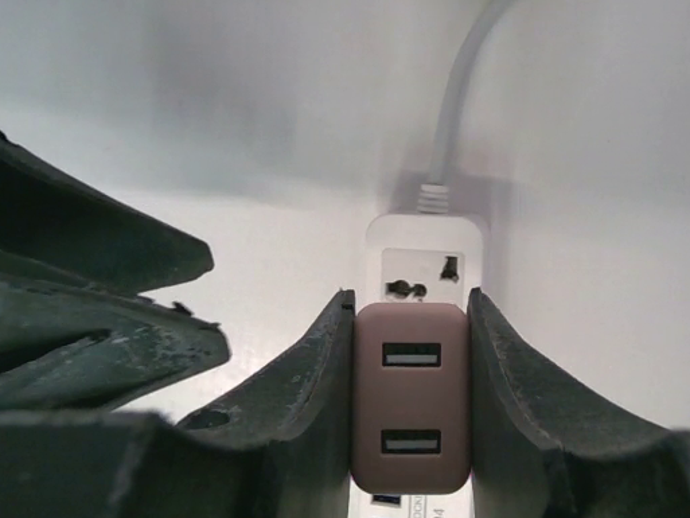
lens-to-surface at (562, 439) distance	6.4 cm
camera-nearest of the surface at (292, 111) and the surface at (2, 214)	the surface at (2, 214)
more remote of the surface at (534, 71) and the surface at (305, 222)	the surface at (305, 222)
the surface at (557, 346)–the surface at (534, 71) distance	12.0 cm
